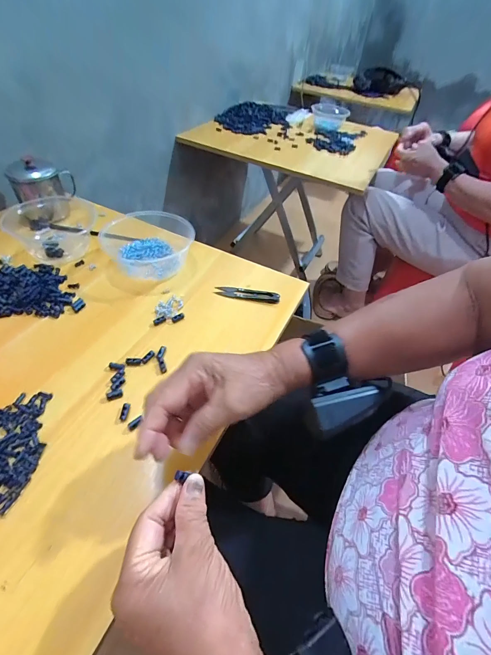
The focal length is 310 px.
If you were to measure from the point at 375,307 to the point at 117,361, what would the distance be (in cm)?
30.8

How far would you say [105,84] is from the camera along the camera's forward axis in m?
0.66

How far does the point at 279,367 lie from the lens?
0.28m

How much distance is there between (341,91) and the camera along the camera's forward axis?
1497 mm

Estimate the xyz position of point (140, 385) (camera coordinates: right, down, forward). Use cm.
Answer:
(-12.6, 7.0, 37.8)

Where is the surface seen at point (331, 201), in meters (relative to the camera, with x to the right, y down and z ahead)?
(0.452, -0.666, 1.657)

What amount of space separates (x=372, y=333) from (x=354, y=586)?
0.20 meters

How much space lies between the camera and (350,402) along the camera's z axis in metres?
0.28

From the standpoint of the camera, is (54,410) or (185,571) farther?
(54,410)

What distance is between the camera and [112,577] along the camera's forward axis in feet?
0.85

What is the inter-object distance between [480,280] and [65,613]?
43.3cm

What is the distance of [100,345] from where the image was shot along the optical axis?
1.354ft

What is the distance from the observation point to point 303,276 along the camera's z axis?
4.271 ft

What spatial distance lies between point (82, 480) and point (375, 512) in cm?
26.7

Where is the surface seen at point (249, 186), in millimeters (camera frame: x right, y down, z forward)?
(16, -655, 1465)

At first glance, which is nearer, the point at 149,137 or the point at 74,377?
the point at 74,377

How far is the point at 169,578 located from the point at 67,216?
2.063 feet

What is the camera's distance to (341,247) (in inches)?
38.14

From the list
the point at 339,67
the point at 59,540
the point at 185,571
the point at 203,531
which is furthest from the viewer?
the point at 339,67

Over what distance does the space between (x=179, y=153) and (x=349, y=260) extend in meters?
0.62

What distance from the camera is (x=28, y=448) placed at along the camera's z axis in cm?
32.0

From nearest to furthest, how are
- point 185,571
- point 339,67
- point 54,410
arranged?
1. point 185,571
2. point 54,410
3. point 339,67

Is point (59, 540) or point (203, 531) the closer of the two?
point (203, 531)
